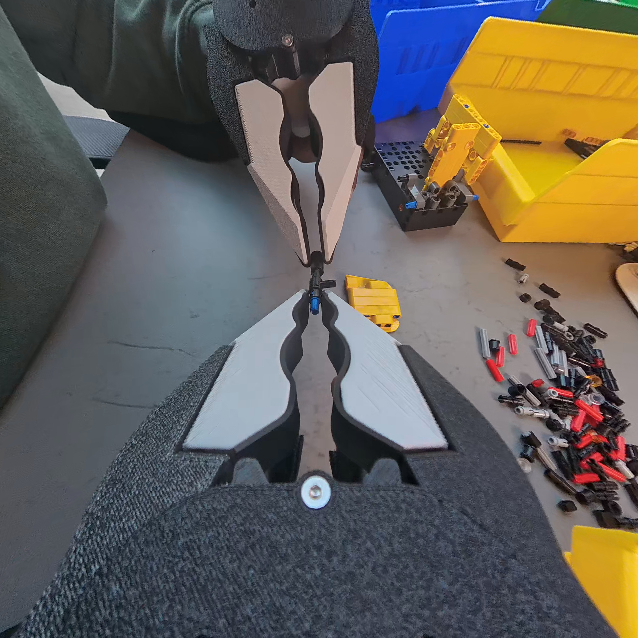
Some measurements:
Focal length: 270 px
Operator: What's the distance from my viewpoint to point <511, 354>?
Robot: 8.0 inches.
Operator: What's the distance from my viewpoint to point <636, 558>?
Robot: 4.2 inches.
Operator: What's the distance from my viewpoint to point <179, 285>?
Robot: 8.0 inches.
